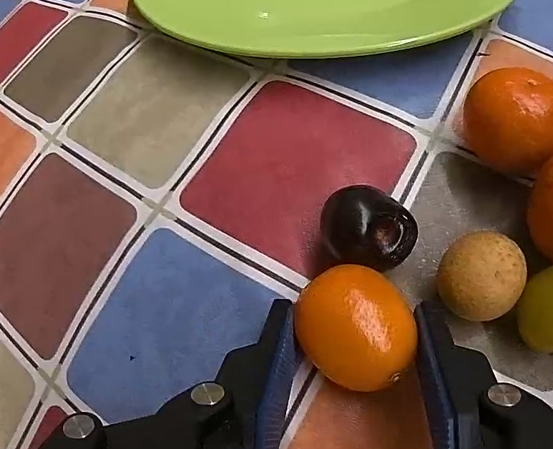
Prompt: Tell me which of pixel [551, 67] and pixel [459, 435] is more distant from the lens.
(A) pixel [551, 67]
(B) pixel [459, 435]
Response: (A)

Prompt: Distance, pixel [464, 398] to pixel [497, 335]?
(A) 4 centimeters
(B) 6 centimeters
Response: (B)

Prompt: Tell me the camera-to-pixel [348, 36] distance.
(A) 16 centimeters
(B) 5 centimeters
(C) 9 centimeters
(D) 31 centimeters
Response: (A)

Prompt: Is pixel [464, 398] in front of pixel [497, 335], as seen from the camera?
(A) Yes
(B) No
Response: (A)

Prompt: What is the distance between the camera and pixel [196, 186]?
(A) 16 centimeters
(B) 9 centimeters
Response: (A)

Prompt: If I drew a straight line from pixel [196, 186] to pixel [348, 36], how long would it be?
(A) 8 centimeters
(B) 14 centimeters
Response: (A)

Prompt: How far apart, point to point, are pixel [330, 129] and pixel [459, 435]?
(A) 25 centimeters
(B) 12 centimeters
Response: (B)

